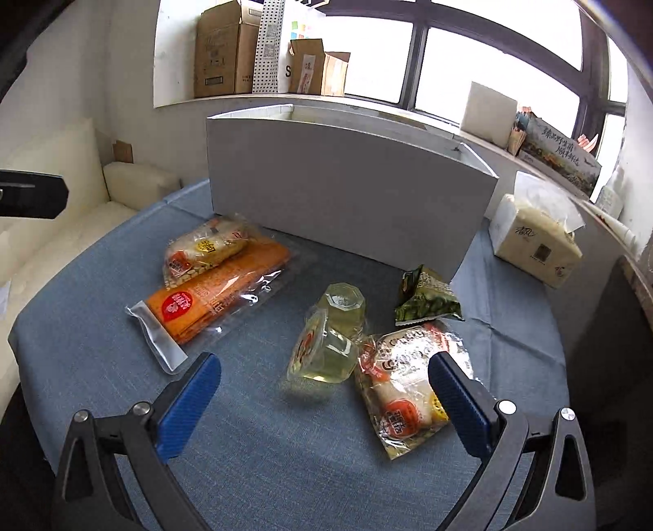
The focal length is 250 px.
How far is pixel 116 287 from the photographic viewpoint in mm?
179

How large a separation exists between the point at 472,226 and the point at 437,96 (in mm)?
878

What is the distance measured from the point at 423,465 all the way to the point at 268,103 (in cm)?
62.0

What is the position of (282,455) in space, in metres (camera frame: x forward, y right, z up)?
(0.114, -0.022, -0.096)

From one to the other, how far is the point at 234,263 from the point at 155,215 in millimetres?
182

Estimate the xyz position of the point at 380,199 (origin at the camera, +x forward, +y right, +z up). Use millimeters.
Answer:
(202, 49, 71)

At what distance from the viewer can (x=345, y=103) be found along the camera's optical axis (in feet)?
1.262

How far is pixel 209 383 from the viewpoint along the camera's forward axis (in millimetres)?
94

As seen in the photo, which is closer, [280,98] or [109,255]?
[109,255]

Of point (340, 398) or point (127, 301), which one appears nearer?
point (340, 398)

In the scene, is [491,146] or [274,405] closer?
[274,405]

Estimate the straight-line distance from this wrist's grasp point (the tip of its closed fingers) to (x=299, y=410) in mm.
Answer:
43

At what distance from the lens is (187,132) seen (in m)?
0.570

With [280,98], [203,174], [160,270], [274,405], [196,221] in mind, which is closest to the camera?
[274,405]

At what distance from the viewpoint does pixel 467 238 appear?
19.3 cm

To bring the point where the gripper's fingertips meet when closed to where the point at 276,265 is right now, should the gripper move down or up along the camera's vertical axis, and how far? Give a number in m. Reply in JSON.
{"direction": "up", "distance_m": 0.051}

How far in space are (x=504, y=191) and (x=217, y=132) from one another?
454 millimetres

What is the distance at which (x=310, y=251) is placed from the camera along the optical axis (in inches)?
9.63

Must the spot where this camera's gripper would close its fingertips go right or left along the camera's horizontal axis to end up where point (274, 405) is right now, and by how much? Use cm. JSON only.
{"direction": "left", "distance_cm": 2.9}

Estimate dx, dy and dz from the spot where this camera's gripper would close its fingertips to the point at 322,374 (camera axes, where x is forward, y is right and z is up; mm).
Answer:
(4, -1, -15)

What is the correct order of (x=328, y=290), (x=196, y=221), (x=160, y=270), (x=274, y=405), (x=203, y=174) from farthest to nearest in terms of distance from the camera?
1. (x=203, y=174)
2. (x=196, y=221)
3. (x=160, y=270)
4. (x=328, y=290)
5. (x=274, y=405)

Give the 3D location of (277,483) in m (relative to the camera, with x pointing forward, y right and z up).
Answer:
(0.102, -0.024, -0.108)

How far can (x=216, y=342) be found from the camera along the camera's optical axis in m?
0.161

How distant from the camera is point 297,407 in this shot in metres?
0.137

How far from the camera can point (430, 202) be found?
0.613 ft

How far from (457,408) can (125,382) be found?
19.5cm

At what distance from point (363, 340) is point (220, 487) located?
0.133 meters
